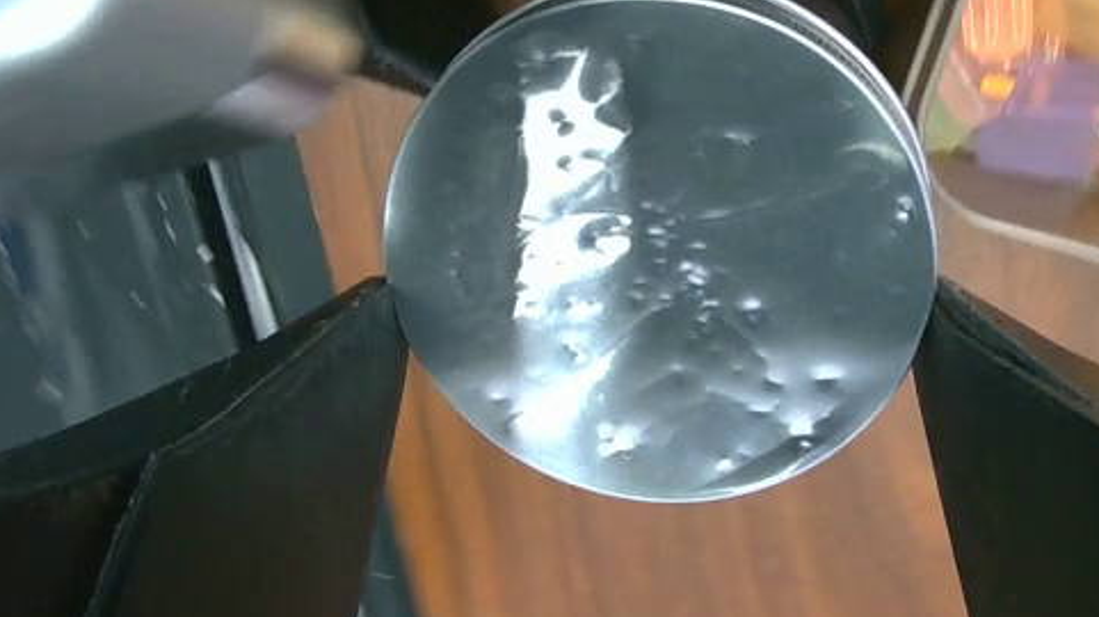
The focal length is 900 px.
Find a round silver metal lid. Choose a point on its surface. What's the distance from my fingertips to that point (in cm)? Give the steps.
Where the fingertips would meet: pixel (660, 296), depth ≈ 14.9 cm
Round silver metal lid: pixel (663, 225), depth ≈ 13.0 cm
Forward = object depth - fingertip depth = 13.0 - 14.9 = -1.9 cm
Right of the fingertips ≈ 0.1 cm
Down from the fingertips ≈ -1.3 cm
Distance = √(forward² + right² + down²) = √((-1.9)² + 0.1² + (-1.3)²) = 2.3 cm
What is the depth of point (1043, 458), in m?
0.097
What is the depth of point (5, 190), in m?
0.070
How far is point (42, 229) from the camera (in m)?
0.255
